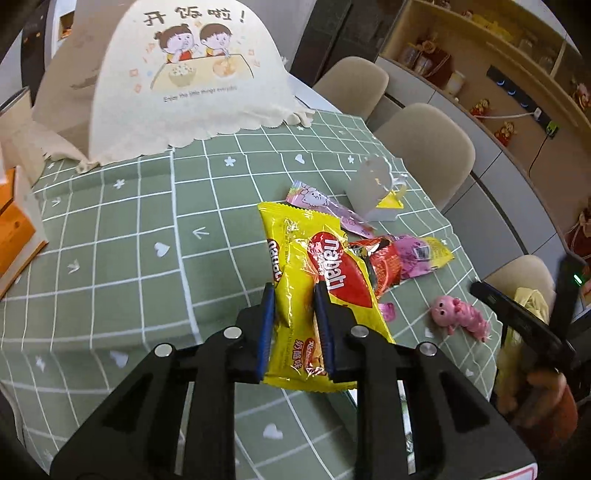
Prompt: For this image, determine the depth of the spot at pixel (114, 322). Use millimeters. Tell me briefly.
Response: 129 mm from the camera.

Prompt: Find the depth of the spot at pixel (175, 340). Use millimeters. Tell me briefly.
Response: Maybe 141 mm.

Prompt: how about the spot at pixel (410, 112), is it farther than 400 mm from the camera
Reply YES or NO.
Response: YES

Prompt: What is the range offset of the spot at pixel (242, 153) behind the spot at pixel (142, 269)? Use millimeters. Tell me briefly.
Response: 123 mm.

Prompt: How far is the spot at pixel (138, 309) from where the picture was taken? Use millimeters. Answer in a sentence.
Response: The depth is 143 mm.

